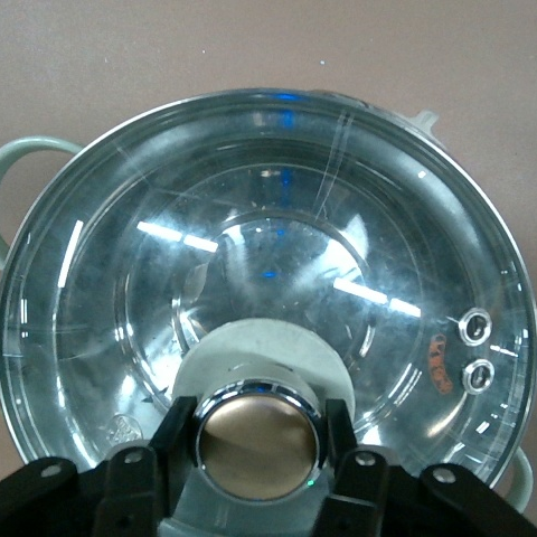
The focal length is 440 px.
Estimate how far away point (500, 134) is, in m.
0.300
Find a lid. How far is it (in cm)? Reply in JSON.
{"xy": [304, 209], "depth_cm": 20.1}
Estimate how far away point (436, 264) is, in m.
0.193
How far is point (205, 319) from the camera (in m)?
0.215
